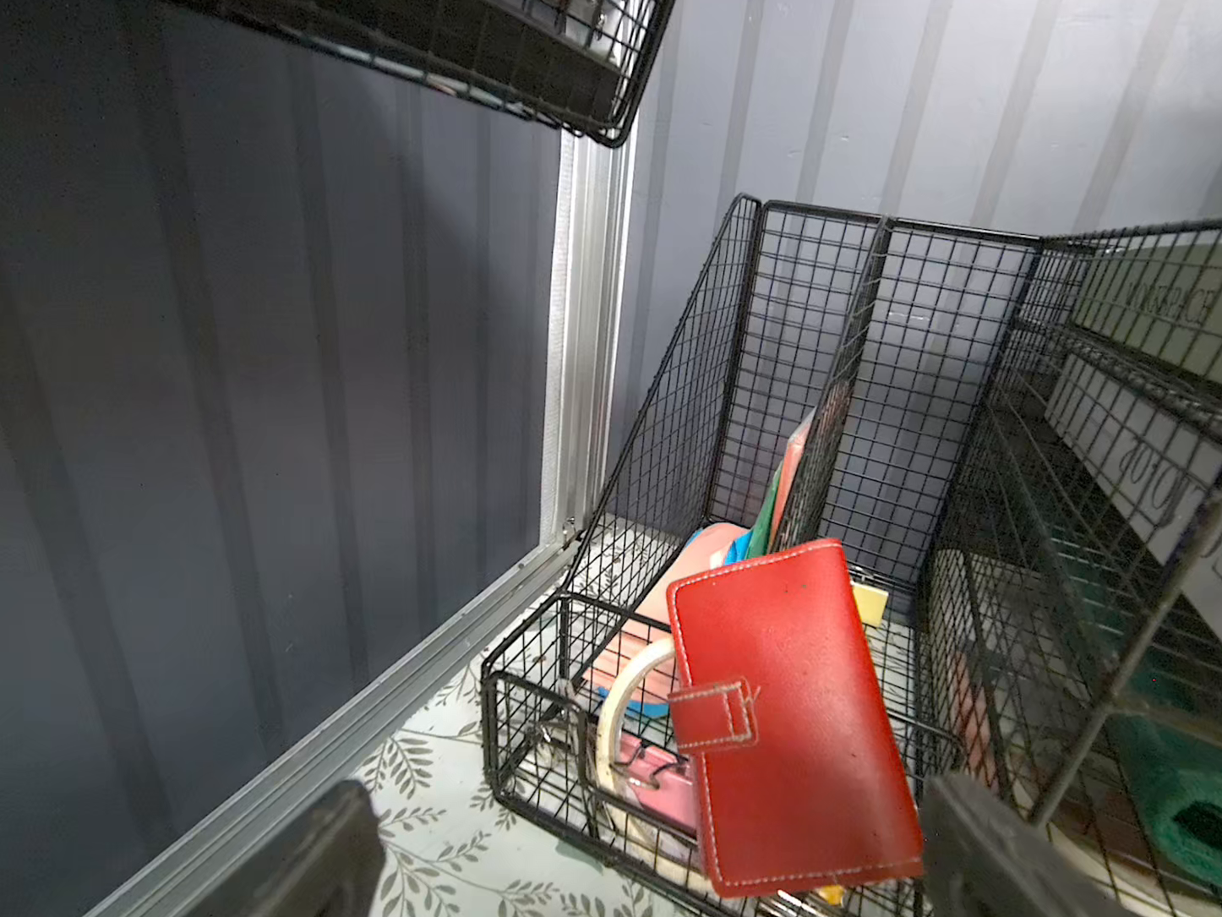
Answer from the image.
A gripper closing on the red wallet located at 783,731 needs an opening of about 73 millimeters.
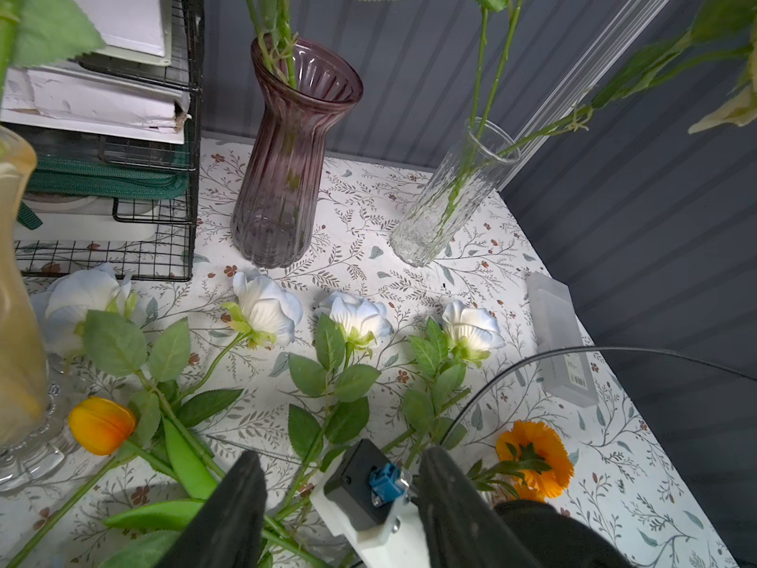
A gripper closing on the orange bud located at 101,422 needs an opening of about 42 millimeters.
